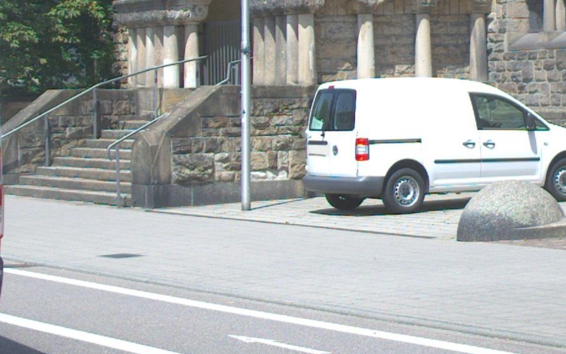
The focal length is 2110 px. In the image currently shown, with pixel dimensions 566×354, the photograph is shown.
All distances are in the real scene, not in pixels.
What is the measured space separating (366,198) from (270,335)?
560 inches

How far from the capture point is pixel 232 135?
32.3 m

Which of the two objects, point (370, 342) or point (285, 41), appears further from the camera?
point (285, 41)

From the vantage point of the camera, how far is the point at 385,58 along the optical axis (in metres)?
33.6

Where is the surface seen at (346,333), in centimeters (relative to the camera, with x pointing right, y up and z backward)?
(47, -116, -1580)

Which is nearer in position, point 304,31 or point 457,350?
point 457,350

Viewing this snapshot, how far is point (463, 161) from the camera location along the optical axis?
2878 cm

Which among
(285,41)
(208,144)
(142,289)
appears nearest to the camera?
(142,289)

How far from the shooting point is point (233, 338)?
1541 cm

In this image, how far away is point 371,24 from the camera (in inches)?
1332

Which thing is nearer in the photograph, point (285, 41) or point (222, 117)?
point (222, 117)

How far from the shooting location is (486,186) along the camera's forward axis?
95.1 feet

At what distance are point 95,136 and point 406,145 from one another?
36.5 feet

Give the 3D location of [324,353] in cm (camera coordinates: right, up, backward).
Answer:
(28, -119, -1433)

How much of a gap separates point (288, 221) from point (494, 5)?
25.7ft

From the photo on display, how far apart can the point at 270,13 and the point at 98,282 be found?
47.1 ft

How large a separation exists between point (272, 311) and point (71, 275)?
4404 millimetres

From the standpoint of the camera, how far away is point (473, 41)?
34.7 meters

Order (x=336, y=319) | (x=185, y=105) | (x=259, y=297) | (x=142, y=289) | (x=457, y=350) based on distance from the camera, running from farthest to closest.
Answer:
(x=185, y=105) → (x=142, y=289) → (x=259, y=297) → (x=336, y=319) → (x=457, y=350)

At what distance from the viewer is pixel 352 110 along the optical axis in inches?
1156

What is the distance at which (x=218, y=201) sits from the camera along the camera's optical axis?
1271 inches

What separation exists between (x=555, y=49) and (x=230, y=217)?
686 cm

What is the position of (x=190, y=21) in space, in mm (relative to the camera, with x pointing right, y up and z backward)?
(-1656, 2759, -37712)
